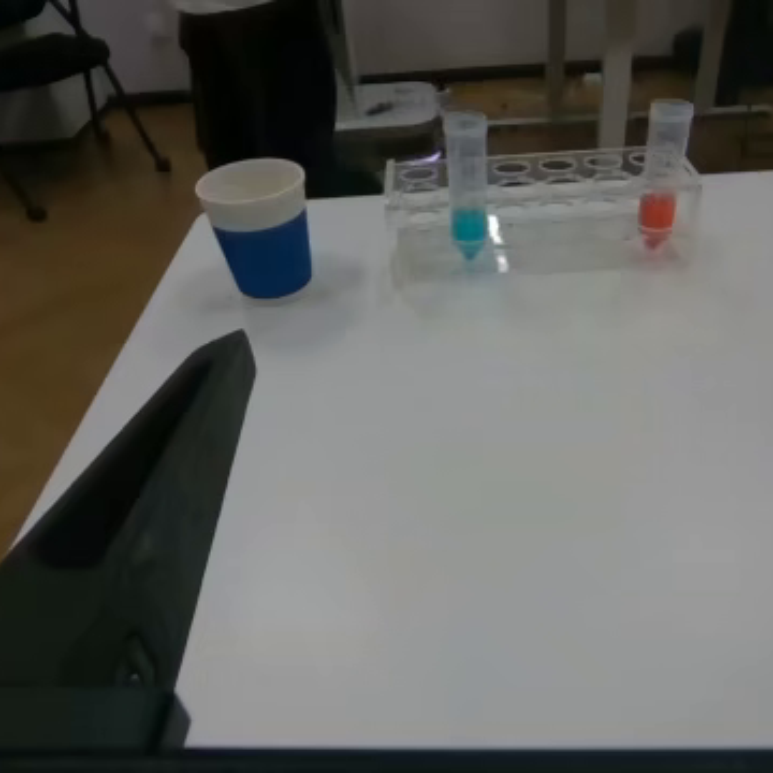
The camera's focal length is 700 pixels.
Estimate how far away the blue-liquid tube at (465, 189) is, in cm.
50.8
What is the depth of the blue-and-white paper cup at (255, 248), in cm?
52.9
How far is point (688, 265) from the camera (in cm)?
55.7
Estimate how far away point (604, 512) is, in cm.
37.1
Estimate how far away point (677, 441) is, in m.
0.408
